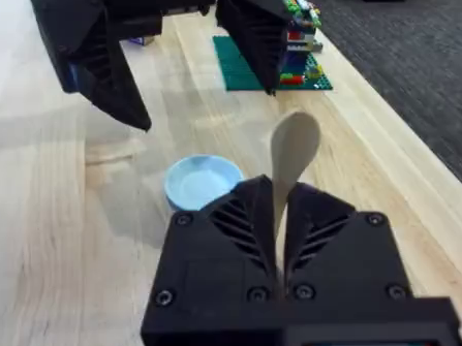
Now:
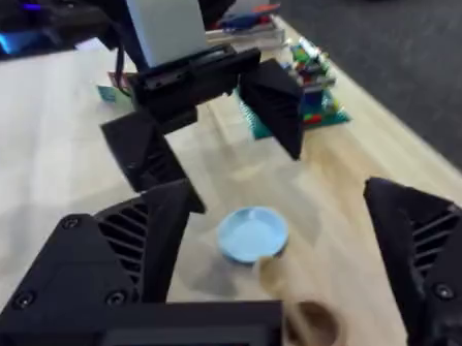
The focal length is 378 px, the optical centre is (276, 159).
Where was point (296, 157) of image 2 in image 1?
[269, 92]
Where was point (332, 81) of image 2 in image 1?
[319, 46]
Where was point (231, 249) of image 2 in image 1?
[176, 196]
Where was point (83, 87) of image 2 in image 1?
hidden
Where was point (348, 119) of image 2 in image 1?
[330, 87]
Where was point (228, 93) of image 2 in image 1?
[204, 11]
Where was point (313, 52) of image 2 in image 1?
[305, 4]
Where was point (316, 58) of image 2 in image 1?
[308, 11]
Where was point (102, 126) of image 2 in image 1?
[30, 1]
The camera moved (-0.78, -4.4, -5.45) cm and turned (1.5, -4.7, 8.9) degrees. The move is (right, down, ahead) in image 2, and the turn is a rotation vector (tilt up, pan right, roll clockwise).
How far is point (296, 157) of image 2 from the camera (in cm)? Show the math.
Same point in image 1: (269, 92)
Lens distortion: small
Without the rotation = (269, 92) rotated by (-1.5, 4.7, -8.9) degrees = (290, 102)
Disparity in y = 102 − 157 = -55 px
Pixels from centre = 102 − 159 = -57 px
Depth = (focal length × move down − pixels from centre × move ahead) ÷ disparity = (378 × (-4.4) − (-57) × (-5.45)) ÷ (-55) = (-1663.2 − 310.65) ÷ (-55) = -1973.85 ÷ (-55) = 35.9 cm
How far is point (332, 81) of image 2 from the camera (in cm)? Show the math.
Same point in image 1: (319, 46)
Lens distortion: small
Without the rotation = (319, 46) rotated by (-1.5, 4.7, -8.9) degrees = (333, 48)
Disparity in y = 48 − 81 = -33 px
Pixels from centre = 48 − 159 = -111 px
Depth = (focal length × move down − pixels from centre × move ahead) ÷ disparity = (378 × (-4.4) − (-111) × (-5.45)) ÷ (-33) = (-1663.2 − 604.95) ÷ (-33) = -2268.15 ÷ (-33) = 68.7 cm
